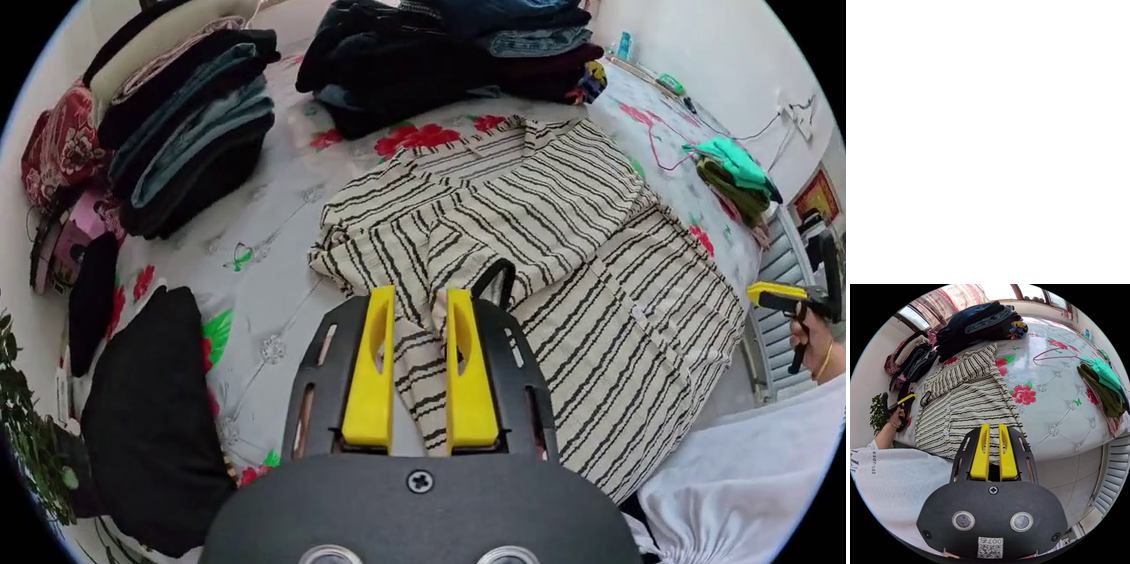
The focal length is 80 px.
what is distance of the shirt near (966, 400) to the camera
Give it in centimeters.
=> Estimated at 29.7 cm.
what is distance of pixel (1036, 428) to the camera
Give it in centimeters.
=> Estimated at 20.7 cm.
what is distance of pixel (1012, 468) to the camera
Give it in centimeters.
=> Estimated at 6.2 cm.
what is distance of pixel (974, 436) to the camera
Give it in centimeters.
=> Estimated at 9.5 cm.
